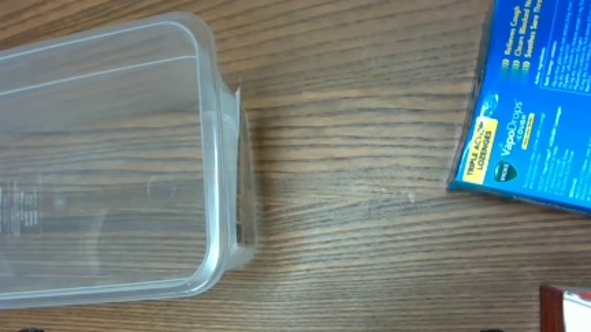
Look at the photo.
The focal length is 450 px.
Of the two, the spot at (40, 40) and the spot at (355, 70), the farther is the spot at (40, 40).
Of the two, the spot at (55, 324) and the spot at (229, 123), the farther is the spot at (55, 324).
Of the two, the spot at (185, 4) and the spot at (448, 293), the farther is the spot at (185, 4).
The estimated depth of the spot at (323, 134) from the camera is 29 cm.
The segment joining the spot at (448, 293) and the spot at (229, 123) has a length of 16 cm.
